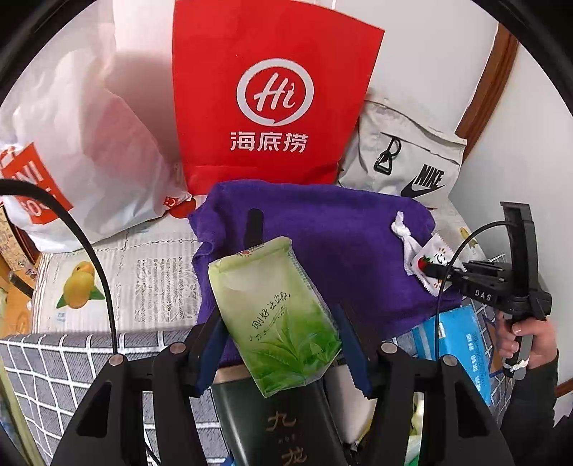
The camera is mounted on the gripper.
[request] 13 in — is the spot at pixel column 128, row 301 closer than that to the camera?
a) No
b) Yes
[reply] b
[request] Compute the depth of the fuzzy purple towel near column 322, row 222 in camera coordinates.
a) 12.1 in
b) 2.6 in
c) 5.6 in
[reply] a
[request] How far is the glossy green tissue pack near column 276, row 319 located from the fuzzy purple towel near column 322, row 222?
a) 8.8 in
b) 18.9 in
[reply] a
[request] Let me know the depth of the knotted white wipe near column 407, row 237.
a) 17.1 in
b) 35.0 in
c) 24.5 in
d) 12.0 in
[reply] d
[request] What's the range from the camera to the glossy green tissue pack near column 276, row 319?
a) 2.0 in
b) 4.1 in
c) 8.5 in
[reply] b
[request] Does the spot at pixel column 311, row 89 fall at a range of less than 11 in from the camera?
a) No
b) Yes
[reply] b
[request] How far apart are the knotted white wipe near column 407, row 237 and the spot at pixel column 255, row 254 in real space, point to point?
a) 5.8 in
b) 11.1 in
c) 3.0 in
d) 21.2 in
[reply] b
[request] What is the distance between the camera and the spot at pixel column 280, row 424?
a) 2.9 in
b) 7.3 in
c) 4.6 in
d) 1.8 in
[reply] c
